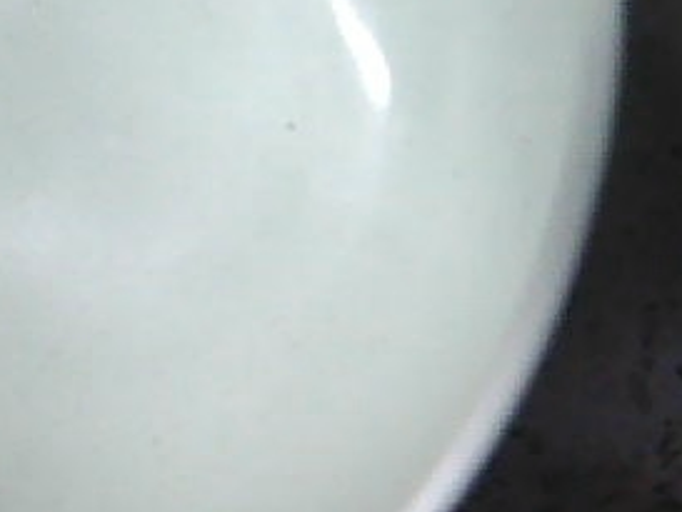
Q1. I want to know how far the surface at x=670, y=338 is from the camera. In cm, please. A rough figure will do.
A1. Looks like 14 cm.

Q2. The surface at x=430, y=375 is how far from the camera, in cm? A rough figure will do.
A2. Roughly 11 cm from the viewpoint.

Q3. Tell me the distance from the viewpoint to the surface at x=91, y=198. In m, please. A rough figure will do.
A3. It's roughly 0.15 m from the lens.

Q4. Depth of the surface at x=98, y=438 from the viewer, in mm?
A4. It's roughly 141 mm from the lens.

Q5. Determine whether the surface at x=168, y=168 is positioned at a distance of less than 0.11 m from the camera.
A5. No

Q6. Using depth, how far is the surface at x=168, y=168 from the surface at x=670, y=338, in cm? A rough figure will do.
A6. 6 cm

